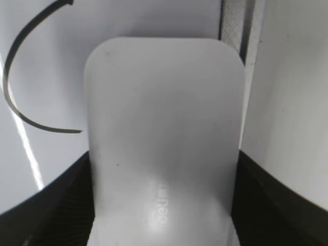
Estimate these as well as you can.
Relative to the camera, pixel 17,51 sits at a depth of 12 centimetres.
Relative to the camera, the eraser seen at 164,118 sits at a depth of 10 centimetres.
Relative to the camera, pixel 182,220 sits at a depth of 11 centimetres.
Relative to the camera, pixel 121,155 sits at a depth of 10 centimetres.
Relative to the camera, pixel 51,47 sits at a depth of 12 centimetres.
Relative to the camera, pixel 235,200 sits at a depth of 10 centimetres.
